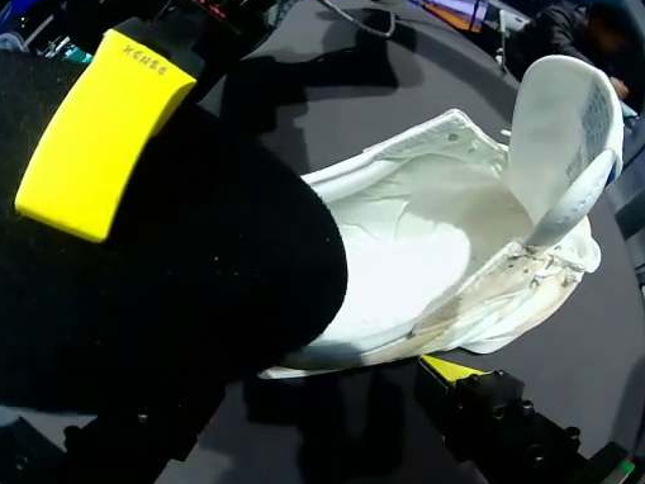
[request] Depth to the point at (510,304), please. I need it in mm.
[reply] 108 millimetres
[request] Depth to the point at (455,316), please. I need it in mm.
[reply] 82 millimetres
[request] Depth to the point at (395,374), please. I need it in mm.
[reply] 154 millimetres
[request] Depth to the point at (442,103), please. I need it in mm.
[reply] 267 millimetres
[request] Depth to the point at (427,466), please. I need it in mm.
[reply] 122 millimetres
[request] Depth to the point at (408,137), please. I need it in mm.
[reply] 96 millimetres
